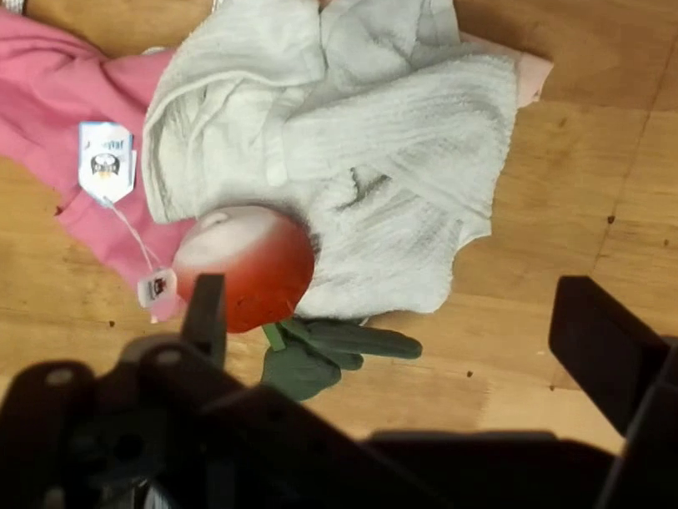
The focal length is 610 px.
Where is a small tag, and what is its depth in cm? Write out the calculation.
Position in the image: (108, 155)
Edges: (107, 122), (107, 205)
Apparent size = 205 − 122 = 83 px
True size ≈ 5.2 cm
Depth = focal length × true size ÷ apparent size = 610 × 5.2 ÷ 83 = 38.2 cm
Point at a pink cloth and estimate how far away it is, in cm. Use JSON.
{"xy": [19, 82], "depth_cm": 40.0}
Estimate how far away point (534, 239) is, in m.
0.433
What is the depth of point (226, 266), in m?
0.340
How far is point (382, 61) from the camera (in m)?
0.330
